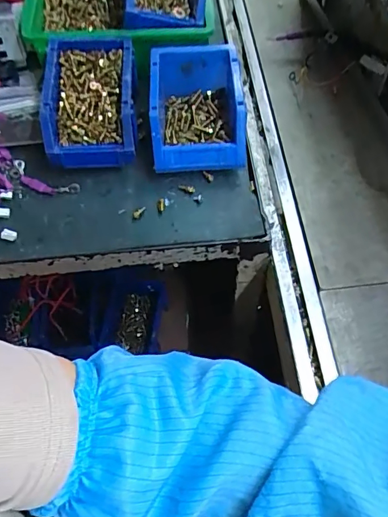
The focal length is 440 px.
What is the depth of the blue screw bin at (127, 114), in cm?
56.1
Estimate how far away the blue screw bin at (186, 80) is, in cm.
55.7
